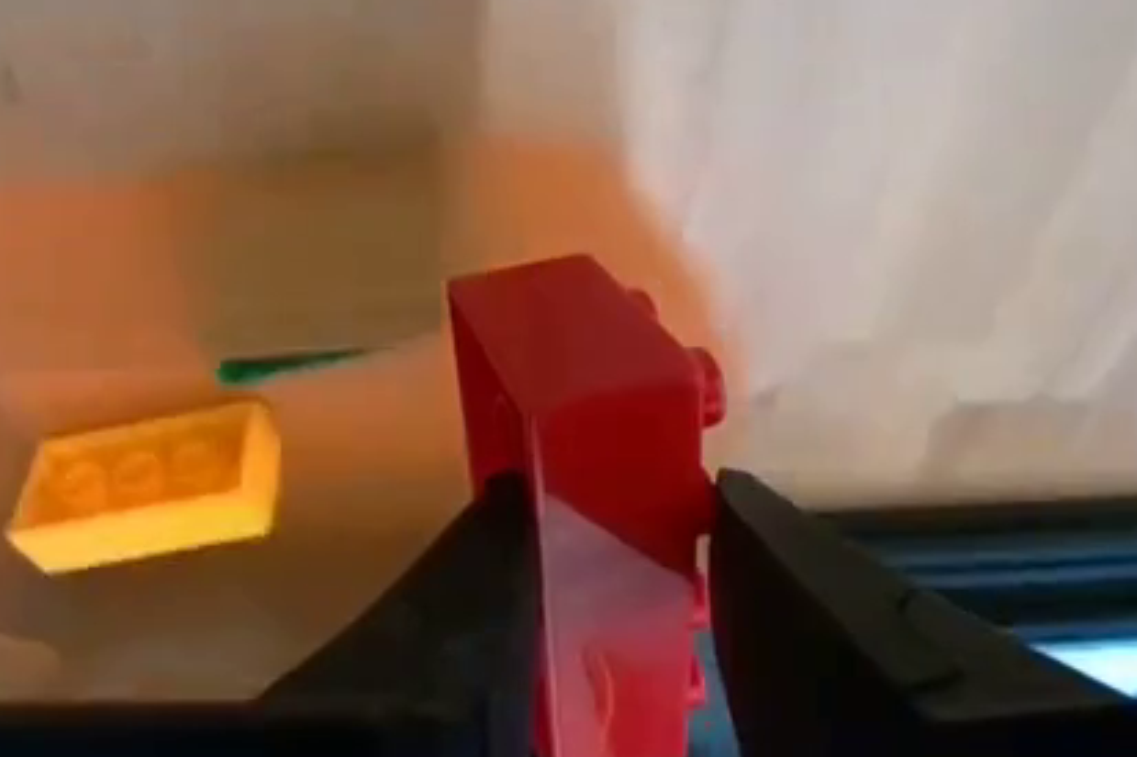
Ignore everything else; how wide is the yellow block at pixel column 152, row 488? 0.035 metres
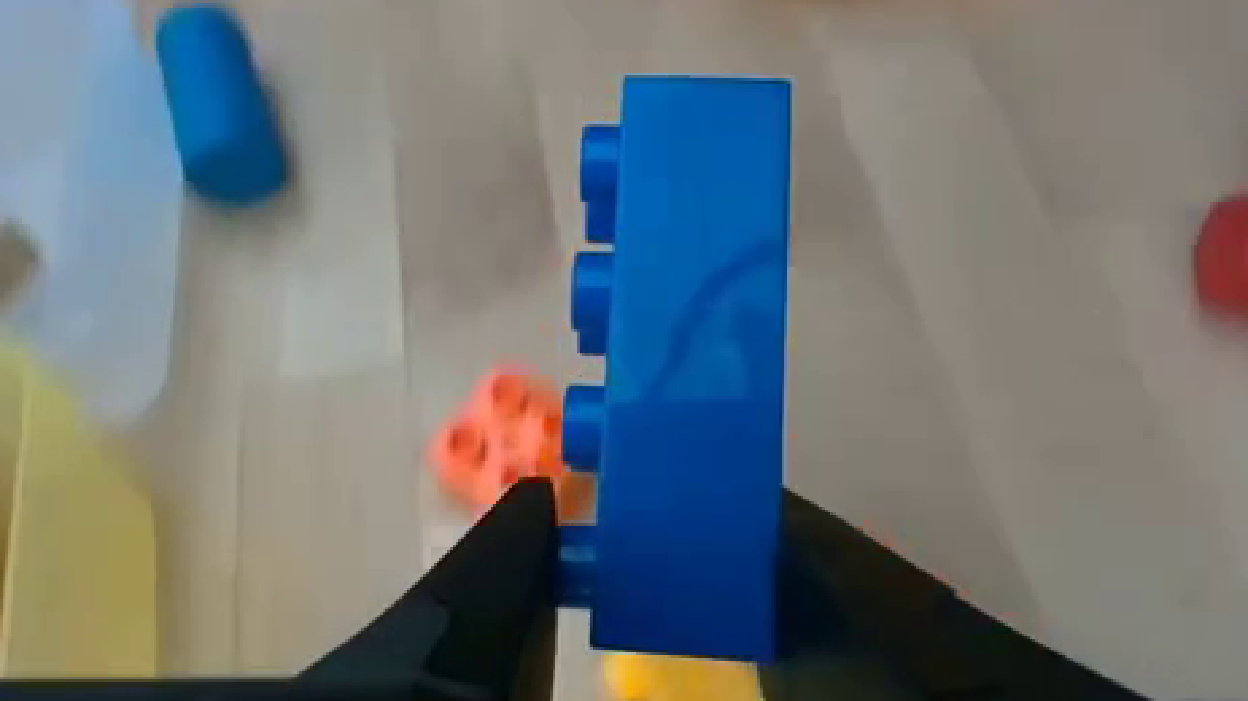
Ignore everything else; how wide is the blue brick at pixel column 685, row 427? 0.019 metres
